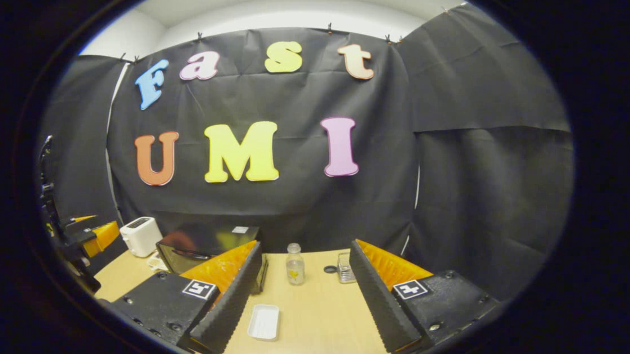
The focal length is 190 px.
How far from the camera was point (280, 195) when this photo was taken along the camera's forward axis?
31.65 inches

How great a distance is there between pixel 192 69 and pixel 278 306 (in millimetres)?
1247

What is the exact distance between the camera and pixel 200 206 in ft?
2.360

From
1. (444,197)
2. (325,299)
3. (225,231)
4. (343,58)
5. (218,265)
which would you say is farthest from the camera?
(343,58)

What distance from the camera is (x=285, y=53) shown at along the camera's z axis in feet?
2.476

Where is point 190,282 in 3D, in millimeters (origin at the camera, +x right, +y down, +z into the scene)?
(-63, 63, 62)

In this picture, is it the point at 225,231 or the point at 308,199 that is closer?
the point at 225,231

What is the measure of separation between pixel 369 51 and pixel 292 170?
964 mm

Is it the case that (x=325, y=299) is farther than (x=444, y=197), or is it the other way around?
(x=444, y=197)

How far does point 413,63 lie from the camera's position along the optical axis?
0.729 metres

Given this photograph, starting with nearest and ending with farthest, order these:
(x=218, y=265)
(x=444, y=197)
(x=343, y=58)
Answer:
(x=218, y=265)
(x=444, y=197)
(x=343, y=58)

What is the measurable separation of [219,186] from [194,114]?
1.376 feet

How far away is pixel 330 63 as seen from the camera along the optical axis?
79.8 centimetres

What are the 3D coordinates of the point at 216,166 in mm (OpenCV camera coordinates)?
(-450, -53, 739)

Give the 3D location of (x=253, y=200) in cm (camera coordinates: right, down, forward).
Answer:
(-28.1, 12.3, 79.2)

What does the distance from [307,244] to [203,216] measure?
52.9 cm

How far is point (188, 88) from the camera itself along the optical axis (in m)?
0.642

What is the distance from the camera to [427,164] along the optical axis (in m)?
0.782

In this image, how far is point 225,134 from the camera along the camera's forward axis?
2.419 ft

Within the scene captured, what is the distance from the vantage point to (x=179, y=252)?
15.31 inches

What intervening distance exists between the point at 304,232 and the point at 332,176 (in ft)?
1.096

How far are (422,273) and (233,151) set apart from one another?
82.9 centimetres

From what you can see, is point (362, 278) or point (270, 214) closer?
point (362, 278)
